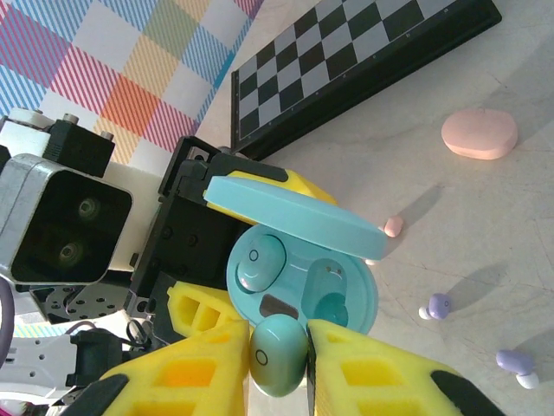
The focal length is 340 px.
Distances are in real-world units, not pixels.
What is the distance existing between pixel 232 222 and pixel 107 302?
144mm

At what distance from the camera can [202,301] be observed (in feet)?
0.46

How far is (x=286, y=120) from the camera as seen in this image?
0.46m

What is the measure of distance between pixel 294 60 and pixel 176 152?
14.46 inches

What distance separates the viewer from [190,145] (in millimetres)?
180

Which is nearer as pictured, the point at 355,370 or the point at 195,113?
the point at 355,370

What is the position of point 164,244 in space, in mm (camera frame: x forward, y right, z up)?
(163, -52, -17)

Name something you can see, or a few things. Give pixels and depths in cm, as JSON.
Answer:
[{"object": "empty socket", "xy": [328, 287], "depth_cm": 11.4}]

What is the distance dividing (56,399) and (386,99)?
0.52 m

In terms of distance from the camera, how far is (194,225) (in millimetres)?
173

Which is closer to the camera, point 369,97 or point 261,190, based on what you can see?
point 261,190

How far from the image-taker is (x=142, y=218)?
0.17 meters

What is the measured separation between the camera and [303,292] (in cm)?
11.7

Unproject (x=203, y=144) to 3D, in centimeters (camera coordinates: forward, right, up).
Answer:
(18.0, -3.7, 3.4)

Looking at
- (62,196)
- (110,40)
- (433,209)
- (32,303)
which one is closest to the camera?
(62,196)

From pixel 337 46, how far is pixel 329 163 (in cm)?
15.1

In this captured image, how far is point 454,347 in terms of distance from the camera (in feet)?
0.90

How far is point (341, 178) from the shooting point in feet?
1.35
